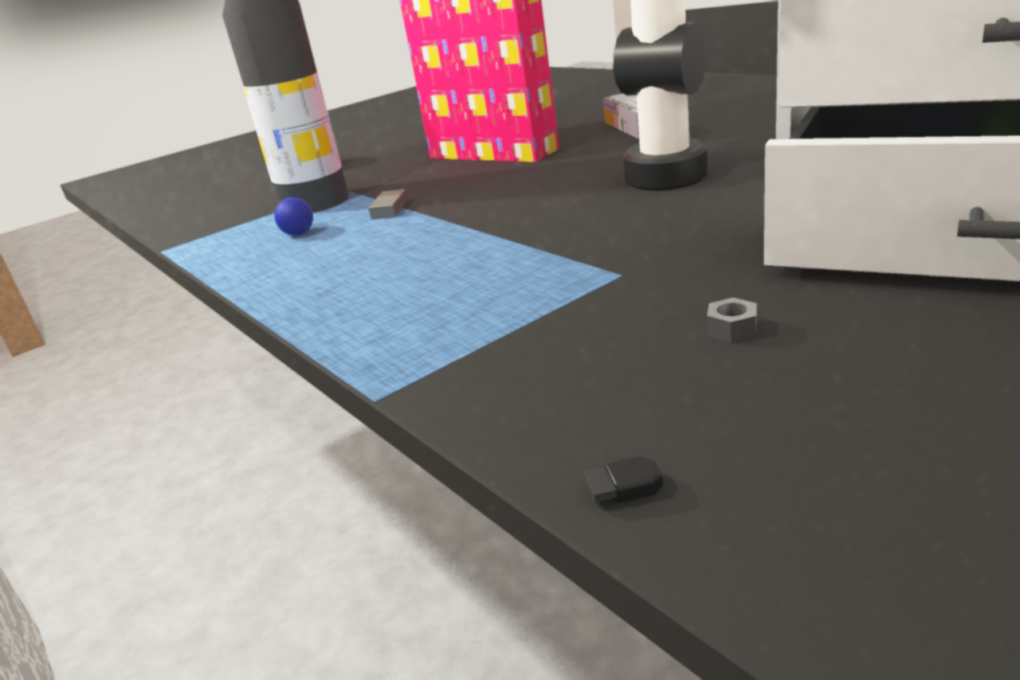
What is the depth value of the ball at column 293, row 216? Use centimeters.
Answer: 84.5 cm
How much is the distance from the block at column 388, row 204 to point column 847, row 100? Use centimeters.
Answer: 50.2 cm
Which one is farther, camera-wise: the block at column 388, row 204 or point column 338, row 524?
Answer: Point column 338, row 524
If you stretched a string from point column 510, row 275 straight to the ball at column 293, row 216, how long would it be? Use centimeters.
Answer: 30.1 cm
